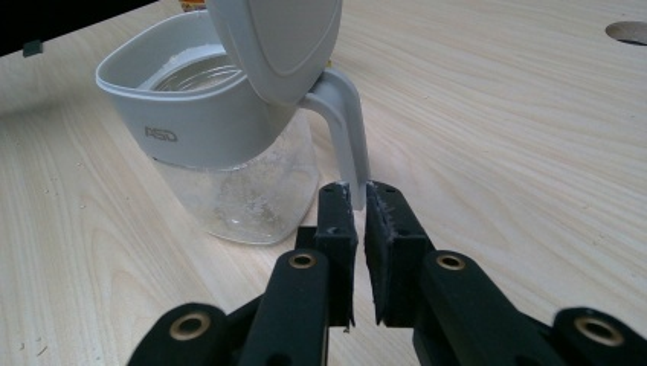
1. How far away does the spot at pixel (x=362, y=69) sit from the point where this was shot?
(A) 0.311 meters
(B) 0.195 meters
(A) 0.311 meters
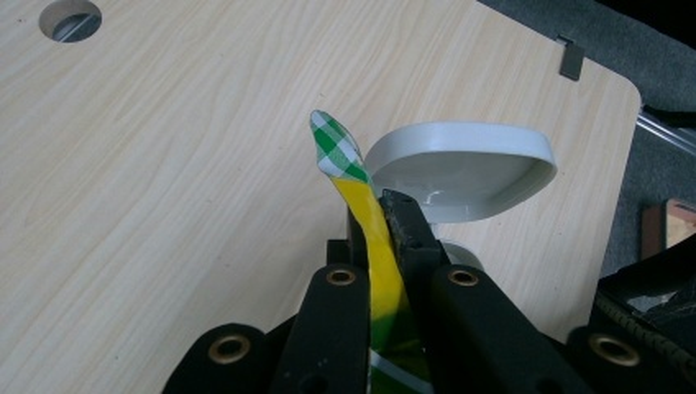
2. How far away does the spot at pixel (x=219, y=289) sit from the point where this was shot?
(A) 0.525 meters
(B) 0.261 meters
(B) 0.261 meters
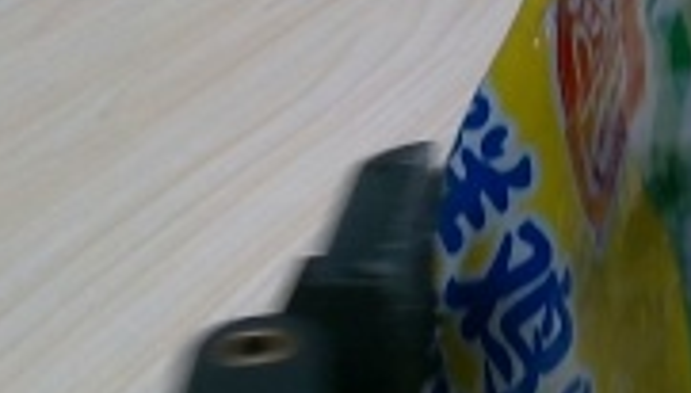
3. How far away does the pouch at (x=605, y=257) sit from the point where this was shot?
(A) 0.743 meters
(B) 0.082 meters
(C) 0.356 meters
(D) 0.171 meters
(B) 0.082 meters
